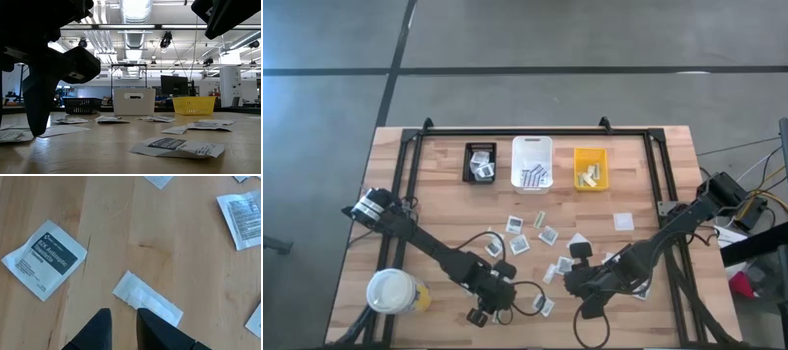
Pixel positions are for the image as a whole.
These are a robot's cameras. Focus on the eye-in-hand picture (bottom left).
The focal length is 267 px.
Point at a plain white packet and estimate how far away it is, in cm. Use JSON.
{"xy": [148, 299], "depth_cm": 22.8}
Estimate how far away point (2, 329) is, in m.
0.208
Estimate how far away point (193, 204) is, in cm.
26.0
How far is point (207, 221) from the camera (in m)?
0.257
